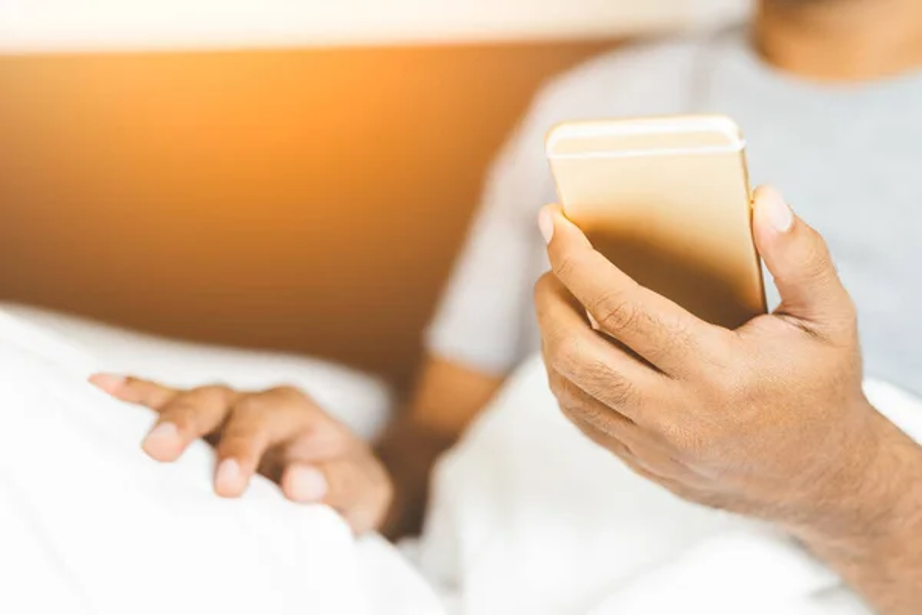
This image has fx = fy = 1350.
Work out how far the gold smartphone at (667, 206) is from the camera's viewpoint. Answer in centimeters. 46.0
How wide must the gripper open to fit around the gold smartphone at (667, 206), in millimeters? 62
